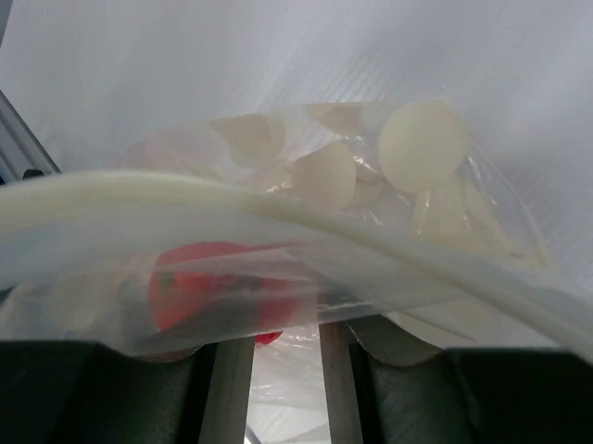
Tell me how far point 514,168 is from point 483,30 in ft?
0.195

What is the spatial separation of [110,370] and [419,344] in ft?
0.196

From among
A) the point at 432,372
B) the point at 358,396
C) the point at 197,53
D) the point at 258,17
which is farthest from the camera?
the point at 197,53

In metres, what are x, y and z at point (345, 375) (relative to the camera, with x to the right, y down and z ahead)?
(0.010, 0.030, 0.073)

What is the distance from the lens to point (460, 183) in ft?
0.521

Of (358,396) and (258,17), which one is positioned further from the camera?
(258,17)

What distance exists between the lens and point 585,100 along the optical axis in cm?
13.4

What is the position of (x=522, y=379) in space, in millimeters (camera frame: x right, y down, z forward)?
(20, 14, 32)

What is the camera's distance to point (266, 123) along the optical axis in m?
0.205

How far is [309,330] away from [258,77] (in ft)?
0.478

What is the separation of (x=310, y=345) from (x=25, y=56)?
1.228 feet

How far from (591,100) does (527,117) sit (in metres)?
0.020

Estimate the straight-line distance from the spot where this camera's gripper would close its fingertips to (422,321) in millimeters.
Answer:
68

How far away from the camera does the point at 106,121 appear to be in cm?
28.1

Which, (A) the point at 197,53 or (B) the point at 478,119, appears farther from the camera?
(A) the point at 197,53

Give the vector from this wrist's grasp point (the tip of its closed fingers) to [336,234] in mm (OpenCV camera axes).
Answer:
(25, -15, 41)

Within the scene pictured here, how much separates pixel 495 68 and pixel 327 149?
0.081 m

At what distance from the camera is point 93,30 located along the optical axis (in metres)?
0.285

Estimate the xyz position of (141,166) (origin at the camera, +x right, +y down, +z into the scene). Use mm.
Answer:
(-114, -43, 266)

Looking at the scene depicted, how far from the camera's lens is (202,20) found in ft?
0.743

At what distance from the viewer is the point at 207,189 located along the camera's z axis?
0.767 feet

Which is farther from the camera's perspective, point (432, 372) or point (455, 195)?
point (455, 195)

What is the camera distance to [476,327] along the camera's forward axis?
158 mm

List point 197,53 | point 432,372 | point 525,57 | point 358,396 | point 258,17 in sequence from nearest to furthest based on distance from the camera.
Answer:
point 432,372, point 358,396, point 525,57, point 258,17, point 197,53

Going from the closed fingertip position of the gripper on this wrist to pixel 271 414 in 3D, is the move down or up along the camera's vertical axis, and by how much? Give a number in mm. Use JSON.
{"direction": "down", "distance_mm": 94}

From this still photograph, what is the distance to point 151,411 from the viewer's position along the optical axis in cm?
4.4

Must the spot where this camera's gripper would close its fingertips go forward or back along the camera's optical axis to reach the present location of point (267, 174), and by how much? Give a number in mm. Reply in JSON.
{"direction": "forward", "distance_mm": 61}
